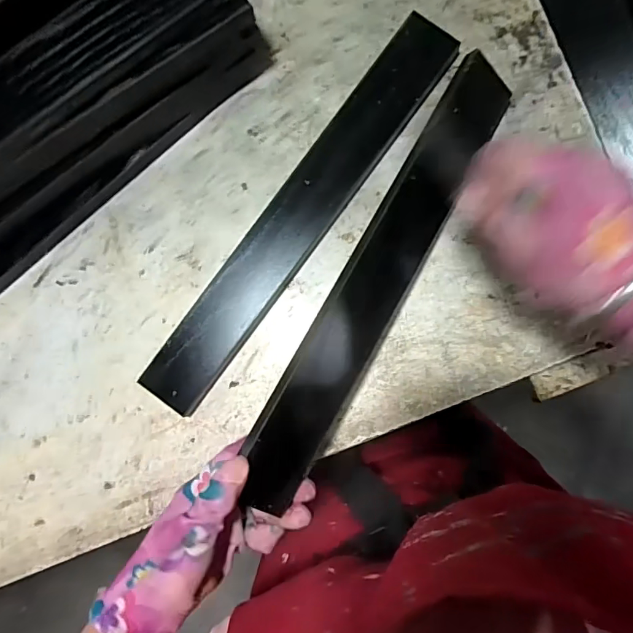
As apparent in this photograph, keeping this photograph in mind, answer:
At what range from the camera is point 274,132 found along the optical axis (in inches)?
16.32

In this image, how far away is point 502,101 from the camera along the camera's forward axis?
1.285 ft

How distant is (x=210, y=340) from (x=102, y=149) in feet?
0.58

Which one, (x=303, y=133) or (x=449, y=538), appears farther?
(x=303, y=133)

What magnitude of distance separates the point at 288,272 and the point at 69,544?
0.30 metres

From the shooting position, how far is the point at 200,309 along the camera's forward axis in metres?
0.39

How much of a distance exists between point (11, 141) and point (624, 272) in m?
0.40

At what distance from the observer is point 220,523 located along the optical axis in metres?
0.28

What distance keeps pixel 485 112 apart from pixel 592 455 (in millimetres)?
1294

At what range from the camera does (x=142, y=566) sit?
0.911 ft

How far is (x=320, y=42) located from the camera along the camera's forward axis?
419 millimetres

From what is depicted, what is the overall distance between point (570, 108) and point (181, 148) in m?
0.35

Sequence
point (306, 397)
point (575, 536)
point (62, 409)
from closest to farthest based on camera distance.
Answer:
point (575, 536) → point (306, 397) → point (62, 409)

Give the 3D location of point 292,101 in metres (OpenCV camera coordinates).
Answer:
(-0.020, -0.188, 0.417)

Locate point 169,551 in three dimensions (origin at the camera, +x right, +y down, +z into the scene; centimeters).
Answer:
(-9.1, 14.7, 27.6)

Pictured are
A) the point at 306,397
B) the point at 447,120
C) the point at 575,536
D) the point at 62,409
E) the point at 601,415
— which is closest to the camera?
the point at 575,536

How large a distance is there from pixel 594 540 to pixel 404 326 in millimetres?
229

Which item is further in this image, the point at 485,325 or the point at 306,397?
the point at 485,325

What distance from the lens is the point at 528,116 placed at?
401 millimetres

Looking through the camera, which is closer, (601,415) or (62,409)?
(62,409)

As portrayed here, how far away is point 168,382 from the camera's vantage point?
382 millimetres

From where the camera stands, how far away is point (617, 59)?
1.282ft

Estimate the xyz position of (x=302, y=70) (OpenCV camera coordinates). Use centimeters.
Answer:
(-1.1, -21.5, 41.8)
